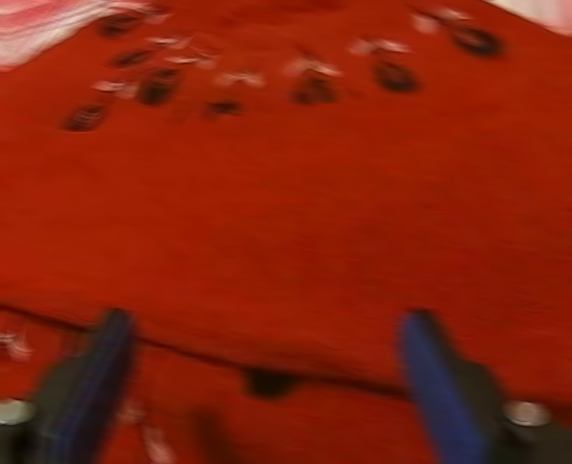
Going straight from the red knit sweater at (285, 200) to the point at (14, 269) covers 14.3 centimetres.
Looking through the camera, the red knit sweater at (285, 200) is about 20.0 centimetres away.
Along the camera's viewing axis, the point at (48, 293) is 20.0 centimetres out.
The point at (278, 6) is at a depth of 28.7 centimetres.
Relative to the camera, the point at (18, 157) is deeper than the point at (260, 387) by 10.2 centimetres.
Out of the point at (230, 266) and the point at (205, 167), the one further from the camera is the point at (205, 167).
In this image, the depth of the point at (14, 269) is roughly 21.4 centimetres.
